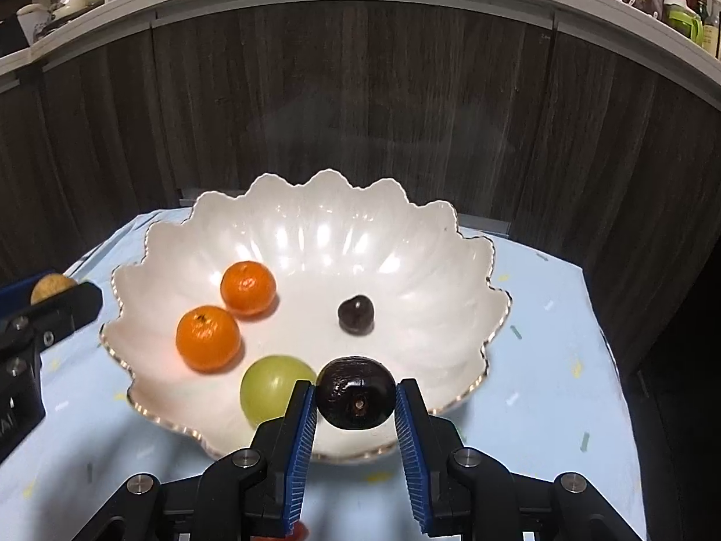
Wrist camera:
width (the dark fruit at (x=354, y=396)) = 2.7 cm.
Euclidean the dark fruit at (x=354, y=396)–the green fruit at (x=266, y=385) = 9.0 cm.
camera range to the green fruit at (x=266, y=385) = 18.9 cm.
